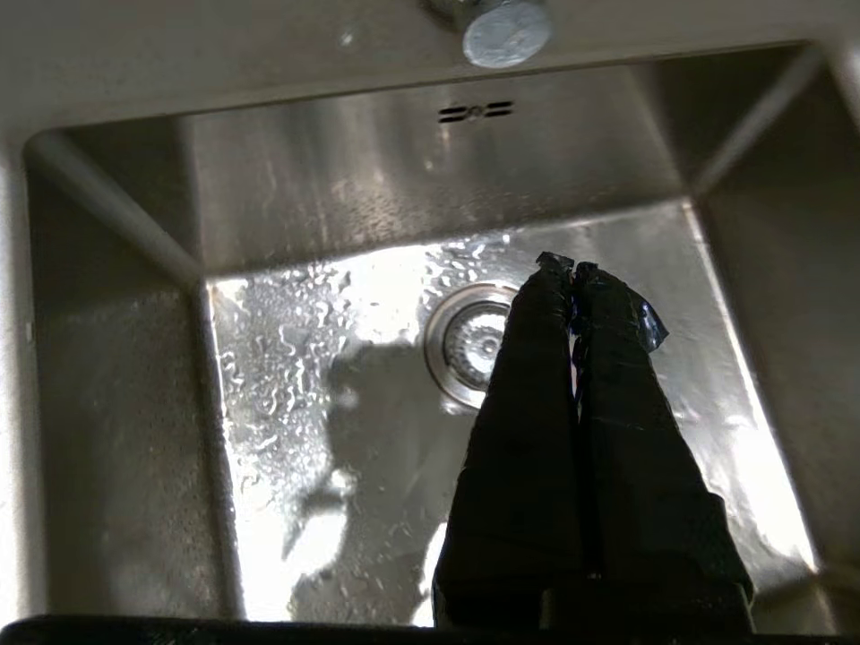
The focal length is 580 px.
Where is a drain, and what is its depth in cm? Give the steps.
Pixel: (468, 319)
Opposite edges: (446, 393), (479, 284)
Span in pixels = sqrt((479 - 446)^2 + (393 - 284)^2) = 114 px
True span ≈ 10.2 cm
Distance from the camera = focal length * true span / span in pixels = 580 * 10.2 / 114 = 51.9 cm
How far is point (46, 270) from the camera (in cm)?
29.5
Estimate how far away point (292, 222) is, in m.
0.432
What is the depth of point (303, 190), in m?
0.401
